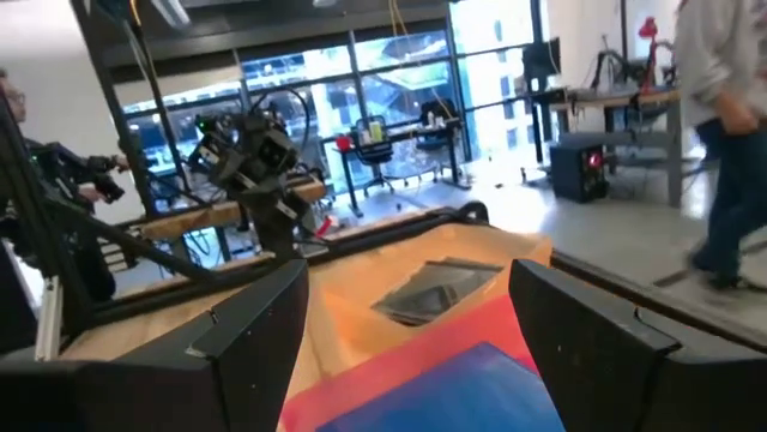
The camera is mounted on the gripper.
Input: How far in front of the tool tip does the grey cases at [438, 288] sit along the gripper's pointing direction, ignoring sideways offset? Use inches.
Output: 13 inches
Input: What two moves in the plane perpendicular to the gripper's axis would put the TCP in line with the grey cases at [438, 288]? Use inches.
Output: 2 inches to the right, 8 inches down
